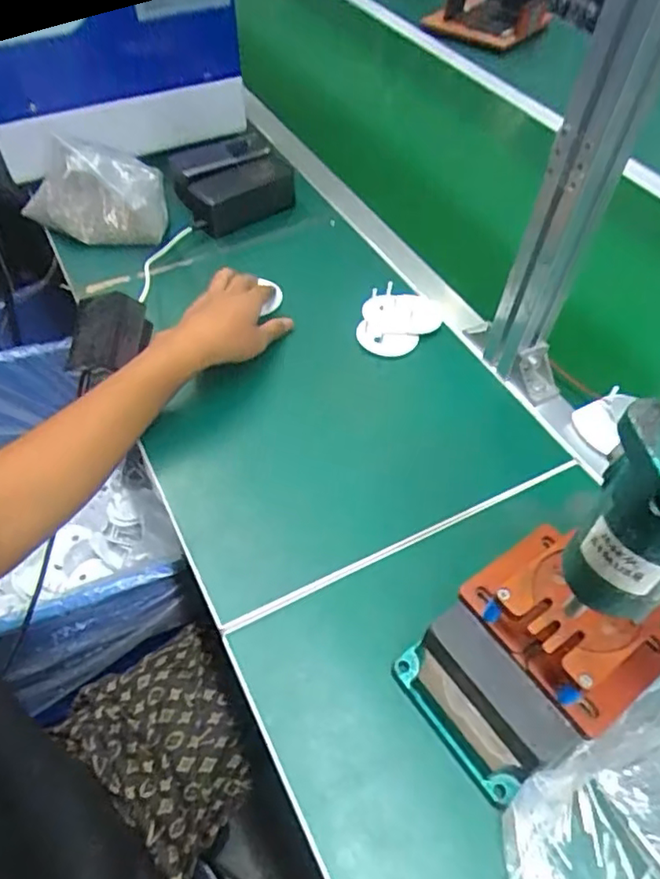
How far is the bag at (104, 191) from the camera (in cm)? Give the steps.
Opposite edges: (45, 174), (168, 224)
Real span ≈ 15.1 cm
Apparent span = √((168 - 45)² + (224 - 174)²) = 133 px
Focal length ≈ 600 px
Depth = focal length × real span / apparent span = 600 × 15.1 / 133 = 68.1 cm
